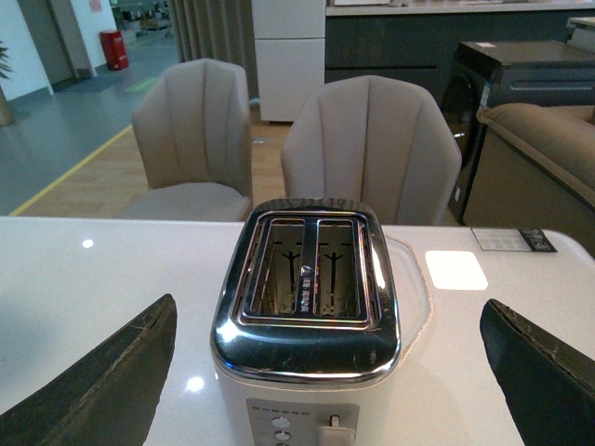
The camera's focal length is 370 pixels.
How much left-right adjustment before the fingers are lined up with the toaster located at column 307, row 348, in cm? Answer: 0.1 cm left
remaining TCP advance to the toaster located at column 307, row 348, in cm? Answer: roughly 11.5 cm
